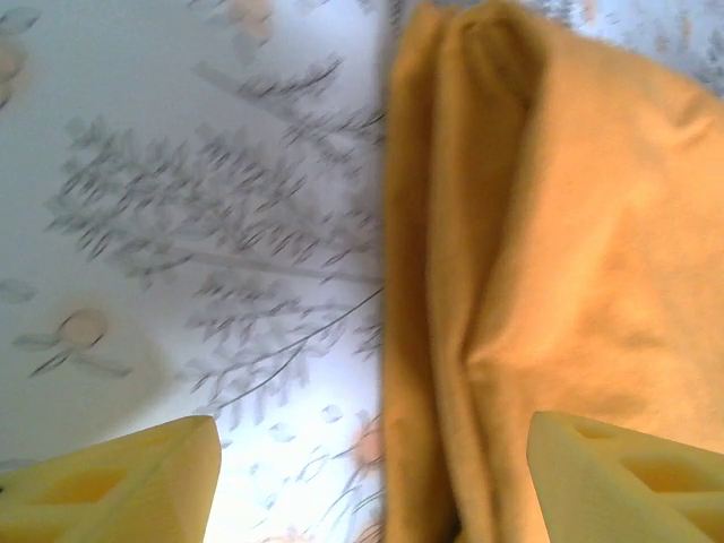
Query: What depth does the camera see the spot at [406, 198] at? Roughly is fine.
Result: ~14 centimeters
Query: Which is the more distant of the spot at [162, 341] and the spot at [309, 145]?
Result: the spot at [309, 145]
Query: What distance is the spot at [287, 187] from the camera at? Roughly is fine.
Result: ~12 centimeters
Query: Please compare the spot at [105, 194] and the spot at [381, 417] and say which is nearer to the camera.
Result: the spot at [105, 194]
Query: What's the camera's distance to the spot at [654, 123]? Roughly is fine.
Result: ~14 centimeters
